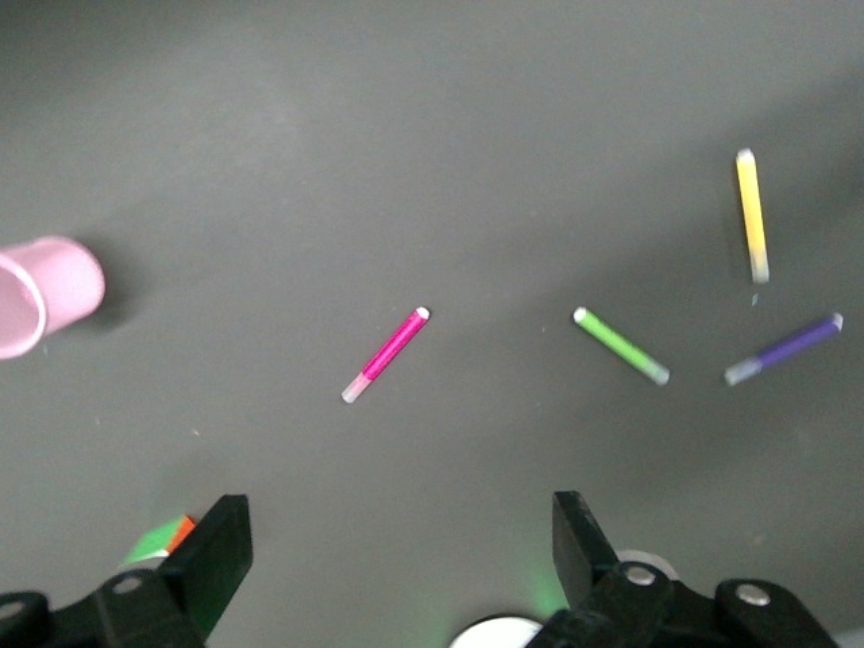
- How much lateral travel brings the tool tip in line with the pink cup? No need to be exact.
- My estimate is 33 centimeters to the left.
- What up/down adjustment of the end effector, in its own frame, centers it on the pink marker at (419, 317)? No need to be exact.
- Go 4 centimeters up.
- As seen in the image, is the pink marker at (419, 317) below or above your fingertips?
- The pink marker at (419, 317) appears above the fingertips in the image.
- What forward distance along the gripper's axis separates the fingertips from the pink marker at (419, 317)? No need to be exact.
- The pink marker is 38 centimeters ahead.
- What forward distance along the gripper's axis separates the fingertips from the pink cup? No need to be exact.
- Approximately 30 centimeters.
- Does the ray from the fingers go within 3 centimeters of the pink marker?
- No
